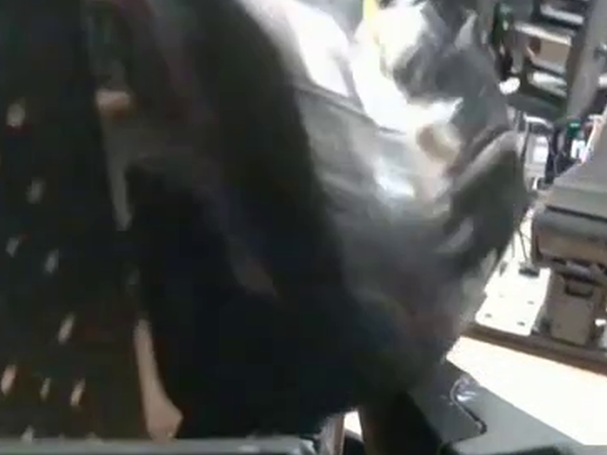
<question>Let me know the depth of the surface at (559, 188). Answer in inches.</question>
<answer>18 inches.</answer>
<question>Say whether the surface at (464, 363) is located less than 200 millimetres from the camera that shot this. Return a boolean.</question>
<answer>False</answer>
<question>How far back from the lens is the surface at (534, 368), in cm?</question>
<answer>51 centimetres.</answer>
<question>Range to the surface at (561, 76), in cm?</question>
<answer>21 centimetres.</answer>
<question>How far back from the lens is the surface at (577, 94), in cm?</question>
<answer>21 centimetres.</answer>
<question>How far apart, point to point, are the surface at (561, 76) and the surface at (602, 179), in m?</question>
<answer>0.30 metres.</answer>
